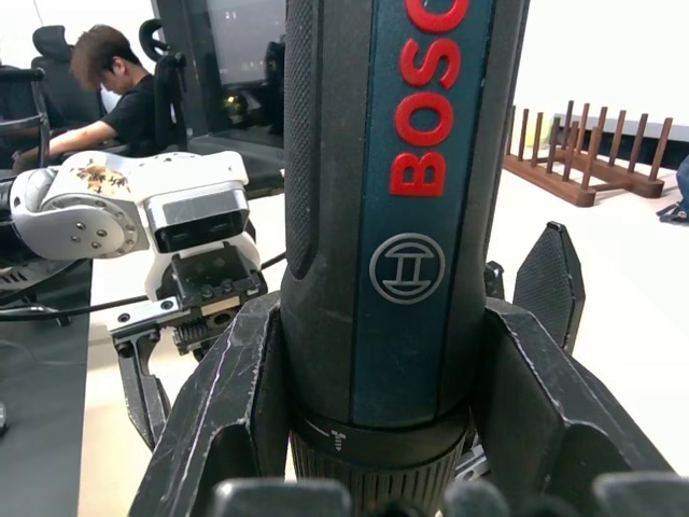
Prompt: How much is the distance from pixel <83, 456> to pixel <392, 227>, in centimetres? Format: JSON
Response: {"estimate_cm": 25.8}

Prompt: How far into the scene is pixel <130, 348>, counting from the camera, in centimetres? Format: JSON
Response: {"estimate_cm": 18.9}

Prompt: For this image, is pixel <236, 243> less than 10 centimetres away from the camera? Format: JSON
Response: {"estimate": false}

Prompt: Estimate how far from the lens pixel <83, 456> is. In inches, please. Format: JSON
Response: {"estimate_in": 9.1}

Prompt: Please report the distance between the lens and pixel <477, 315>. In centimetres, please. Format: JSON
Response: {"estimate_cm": 7.2}

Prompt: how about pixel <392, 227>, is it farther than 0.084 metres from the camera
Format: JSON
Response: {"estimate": false}

